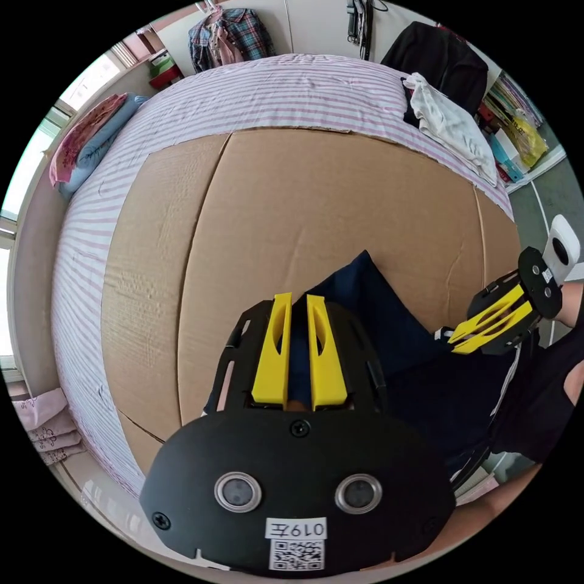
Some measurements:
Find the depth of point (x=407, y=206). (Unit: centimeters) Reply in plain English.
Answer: Point (x=407, y=206) lies at roughly 22.0 centimetres from the camera.
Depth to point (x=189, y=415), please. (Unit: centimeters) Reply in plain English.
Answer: The depth of point (x=189, y=415) is 24.4 centimetres.
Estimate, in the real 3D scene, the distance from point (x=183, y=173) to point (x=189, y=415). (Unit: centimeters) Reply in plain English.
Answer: The straight-line distance between point (x=183, y=173) and point (x=189, y=415) is 48.8 centimetres.
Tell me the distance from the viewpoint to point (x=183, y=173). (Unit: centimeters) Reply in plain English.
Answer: Point (x=183, y=173) lies at roughly 25.5 centimetres from the camera.
